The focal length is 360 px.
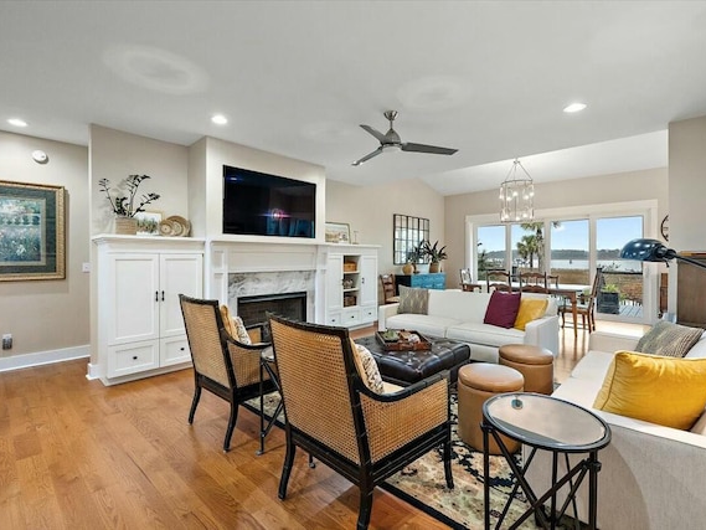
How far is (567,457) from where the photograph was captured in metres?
1.44

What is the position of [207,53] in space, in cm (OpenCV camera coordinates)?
(-100, -146, 249)

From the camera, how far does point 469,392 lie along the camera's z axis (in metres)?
2.26

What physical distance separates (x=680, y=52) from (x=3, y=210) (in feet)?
20.6

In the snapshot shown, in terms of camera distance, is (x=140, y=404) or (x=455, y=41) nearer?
(x=455, y=41)

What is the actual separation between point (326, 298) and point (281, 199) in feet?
5.25

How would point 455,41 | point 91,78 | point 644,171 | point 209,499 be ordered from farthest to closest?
1. point 644,171
2. point 91,78
3. point 455,41
4. point 209,499

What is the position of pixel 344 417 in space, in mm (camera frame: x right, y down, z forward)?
(-36, 674, 1578)

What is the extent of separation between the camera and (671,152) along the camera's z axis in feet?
11.6

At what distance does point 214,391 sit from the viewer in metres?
2.59

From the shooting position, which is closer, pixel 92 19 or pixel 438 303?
pixel 92 19

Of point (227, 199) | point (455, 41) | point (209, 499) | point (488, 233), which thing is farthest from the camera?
point (488, 233)

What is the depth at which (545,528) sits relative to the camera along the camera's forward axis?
142cm

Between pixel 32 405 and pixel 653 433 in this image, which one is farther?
pixel 32 405

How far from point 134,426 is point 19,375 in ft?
7.30

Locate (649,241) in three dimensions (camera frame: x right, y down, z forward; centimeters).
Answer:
(114, -9, 133)

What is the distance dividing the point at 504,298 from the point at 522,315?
28cm

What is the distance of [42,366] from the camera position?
4.18 meters

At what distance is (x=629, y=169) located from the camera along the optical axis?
250 inches

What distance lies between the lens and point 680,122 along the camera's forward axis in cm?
348

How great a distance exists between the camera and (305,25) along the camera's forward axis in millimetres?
2164

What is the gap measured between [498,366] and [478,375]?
247 millimetres

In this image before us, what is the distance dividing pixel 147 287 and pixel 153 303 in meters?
0.19
